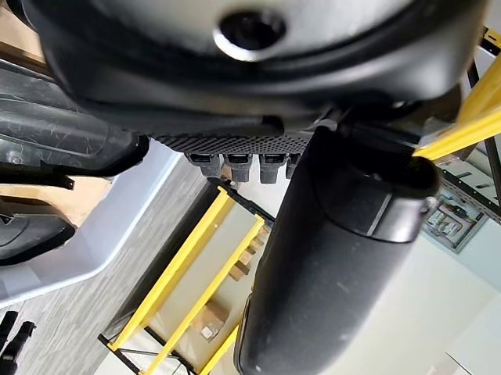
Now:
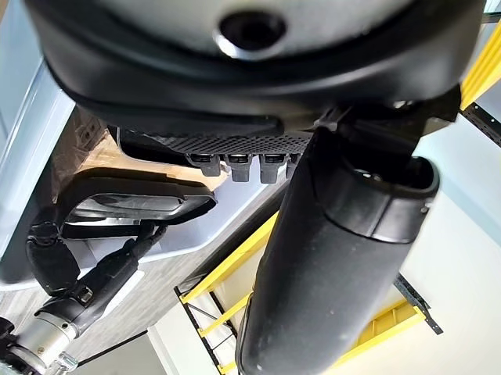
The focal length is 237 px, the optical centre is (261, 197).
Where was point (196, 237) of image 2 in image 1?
[89, 259]
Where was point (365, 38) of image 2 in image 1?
on the gripper
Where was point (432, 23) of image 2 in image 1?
on the gripper
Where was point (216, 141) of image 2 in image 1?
on the gripper
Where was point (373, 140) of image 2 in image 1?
on the gripper
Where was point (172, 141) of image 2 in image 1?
on the gripper
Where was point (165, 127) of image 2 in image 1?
on the gripper
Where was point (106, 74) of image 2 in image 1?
on the gripper
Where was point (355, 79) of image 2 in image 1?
on the gripper
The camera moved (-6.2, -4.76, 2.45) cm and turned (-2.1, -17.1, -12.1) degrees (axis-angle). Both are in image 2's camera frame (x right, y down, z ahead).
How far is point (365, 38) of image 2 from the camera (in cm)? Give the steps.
Match in image 1: it moves with the camera, so can't triangulate
Depth by eye ~ 4.5 cm
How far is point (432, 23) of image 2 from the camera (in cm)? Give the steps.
Match in image 1: it moves with the camera, so can't triangulate
Depth by eye ~ 4.3 cm
